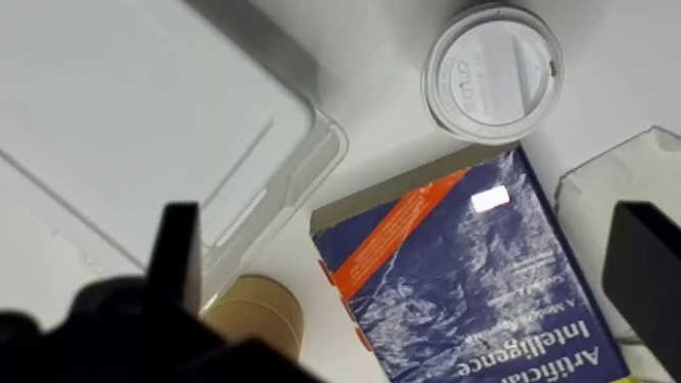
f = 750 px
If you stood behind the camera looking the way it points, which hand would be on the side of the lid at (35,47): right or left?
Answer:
Left.
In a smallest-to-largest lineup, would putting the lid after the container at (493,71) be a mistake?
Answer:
No.
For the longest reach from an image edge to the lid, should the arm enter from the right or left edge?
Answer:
Right.
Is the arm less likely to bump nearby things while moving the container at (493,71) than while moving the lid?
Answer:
Yes.
